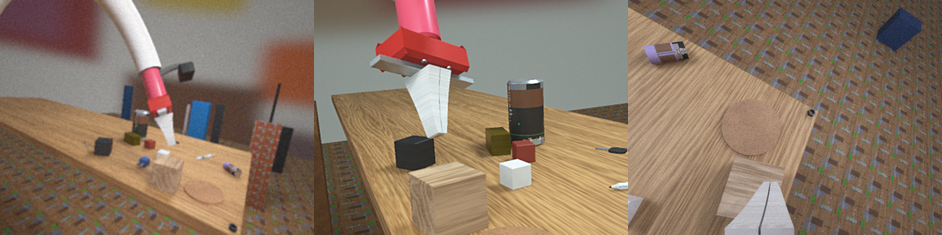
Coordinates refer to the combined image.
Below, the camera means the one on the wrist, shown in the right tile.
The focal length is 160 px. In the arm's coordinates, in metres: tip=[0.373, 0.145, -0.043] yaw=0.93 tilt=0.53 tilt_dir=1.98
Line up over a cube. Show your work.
Cube: pixel (745, 184)
Going straight down, the gripper lands at: (762, 187)
Gap right in the image ≈ -0.018 m
Gap up in the image ≈ 0.003 m
Image right, in the arm's axes = (cos(yaw), sin(yaw)) = (cos(0.93), sin(0.93)) = (0.598, 0.802)
Image up, in the arm's axes = (-sin(yaw), cos(yaw)) = (-0.802, 0.598)
Move = gap right × image right + gap up × image up = -0.018 × (0.598, 0.802) + 0.003 × (-0.802, 0.598) = (-0.013, -0.013) m
Target = tip + move = (0.373, 0.145) + (-0.013, -0.013) = (0.360, 0.132) m
Distance to move = √((-0.013)² + (-0.013)²) = 0.018 m
Lined up before moving (within 0.02 m)? 0.018 < 0.02, so yes
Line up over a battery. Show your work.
Battery: pixel (666, 52)
Going straight down, the gripper lands at: (762, 187)
Gap right in the image ≈ -0.142 m
Gap up in the image ≈ 0.181 m
Image right, in the arm's axes = (cos(yaw), sin(yaw)) = (cos(0.93), sin(0.93)) = (0.598, 0.802)
Image up, in the arm's axes = (-sin(yaw), cos(yaw)) = (-0.802, 0.598)
Move = gap right × image right + gap up × image up = -0.142 × (0.598, 0.802) + 0.181 × (-0.802, 0.598) = (-0.230, -0.006) m
Target = tip + move = (0.373, 0.145) + (-0.230, -0.006) = (0.143, 0.139) m
Distance to move = √((-0.230)² + (-0.006)²) = 0.230 m
Lined up before moving (within 0.02 m)? 0.230 ≥ 0.02, so no
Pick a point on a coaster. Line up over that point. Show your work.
Coaster: pixel (751, 127)
Going straight down, the gripper lands at: (762, 187)
Gap right in the image ≈ -0.011 m
Gap up in the image ≈ 0.084 m
Image right, in the arm's axes = (cos(yaw), sin(yaw)) = (cos(0.93), sin(0.93)) = (0.598, 0.802)
Image up, in the arm's axes = (-sin(yaw), cos(yaw)) = (-0.802, 0.598)
Move = gap right × image right + gap up × image up = -0.011 × (0.598, 0.802) + 0.084 × (-0.802, 0.598) = (-0.074, 0.041) m
Target = tip + move = (0.373, 0.145) + (-0.074, 0.041) = (0.299, 0.186) m
Distance to move = √((-0.074)² + 0.041²) = 0.085 m
Lined up before moving (within 0.02 m)? 0.085 ≥ 0.02, so no
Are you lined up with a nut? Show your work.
Nut: pixel (812, 111)
Going straight down, the gripper lands at: (762, 187)
Gap right in the image ≈ 0.098 m
Gap up in the image ≈ 0.124 m
Image right, in the arm's axes = (cos(yaw), sin(yaw)) = (cos(0.93), sin(0.93)) = (0.598, 0.802)
Image up, in the arm's axes = (-sin(yaw), cos(yaw)) = (-0.802, 0.598)
Move = gap right × image right + gap up × image up = 0.098 × (0.598, 0.802) + 0.124 × (-0.802, 0.598) = (-0.041, 0.153) m
Target = tip + move = (0.373, 0.145) + (-0.041, 0.153) = (0.332, 0.298) m
Distance to move = √((-0.041)² + 0.153²) = 0.158 m
Lined up (within 0.02 m)? 0.158 ≥ 0.02, so no
